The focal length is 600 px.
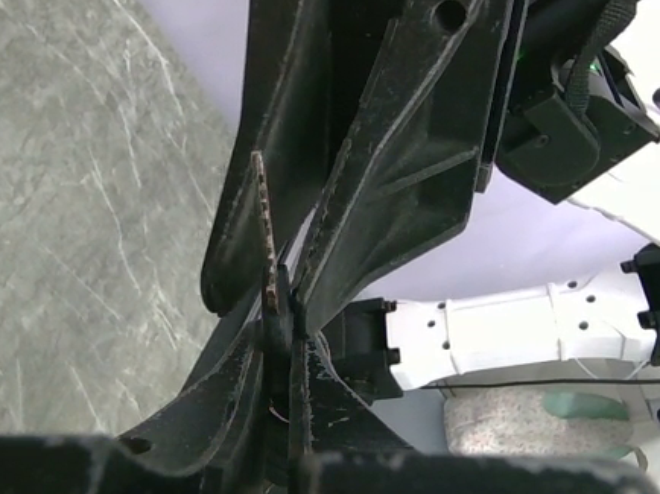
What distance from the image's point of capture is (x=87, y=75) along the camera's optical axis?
0.527 metres

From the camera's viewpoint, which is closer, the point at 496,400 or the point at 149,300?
the point at 149,300

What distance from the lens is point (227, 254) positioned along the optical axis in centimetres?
13.6

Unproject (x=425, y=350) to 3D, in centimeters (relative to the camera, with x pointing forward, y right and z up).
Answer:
(47.4, 7.5, -8.3)

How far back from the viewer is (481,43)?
148mm

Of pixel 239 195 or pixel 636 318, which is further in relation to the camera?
pixel 636 318

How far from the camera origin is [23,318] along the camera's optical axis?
0.390m

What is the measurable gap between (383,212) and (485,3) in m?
0.054

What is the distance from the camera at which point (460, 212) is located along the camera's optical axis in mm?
176

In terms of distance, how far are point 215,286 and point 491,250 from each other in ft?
2.283

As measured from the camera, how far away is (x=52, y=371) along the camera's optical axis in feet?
1.292

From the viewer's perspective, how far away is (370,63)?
169 mm

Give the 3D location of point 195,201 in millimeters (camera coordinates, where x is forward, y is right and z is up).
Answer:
(593, -135, 45)

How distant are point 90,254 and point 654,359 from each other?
425 millimetres

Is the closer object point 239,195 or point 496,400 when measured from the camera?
point 239,195

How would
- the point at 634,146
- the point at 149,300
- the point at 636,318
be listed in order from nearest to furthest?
the point at 634,146 → the point at 636,318 → the point at 149,300

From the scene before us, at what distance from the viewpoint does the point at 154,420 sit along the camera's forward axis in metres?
0.086

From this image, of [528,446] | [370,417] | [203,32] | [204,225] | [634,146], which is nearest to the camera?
[370,417]

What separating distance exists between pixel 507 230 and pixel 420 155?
2.124ft

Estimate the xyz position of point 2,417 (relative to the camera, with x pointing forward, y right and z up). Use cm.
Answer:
(35.4, -20.2, -10.5)

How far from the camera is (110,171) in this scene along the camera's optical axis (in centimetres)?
50.8

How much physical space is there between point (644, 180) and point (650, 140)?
0.124ft

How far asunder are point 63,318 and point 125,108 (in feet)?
0.746
